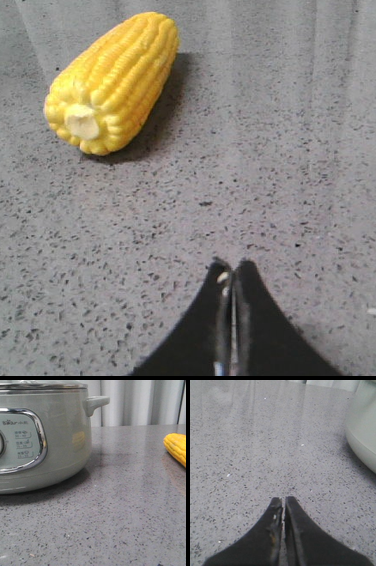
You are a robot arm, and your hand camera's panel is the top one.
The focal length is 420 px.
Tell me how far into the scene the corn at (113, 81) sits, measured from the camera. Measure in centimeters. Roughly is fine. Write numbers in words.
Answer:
twenty-two centimetres
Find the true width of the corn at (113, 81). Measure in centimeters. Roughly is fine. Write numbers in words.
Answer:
five centimetres
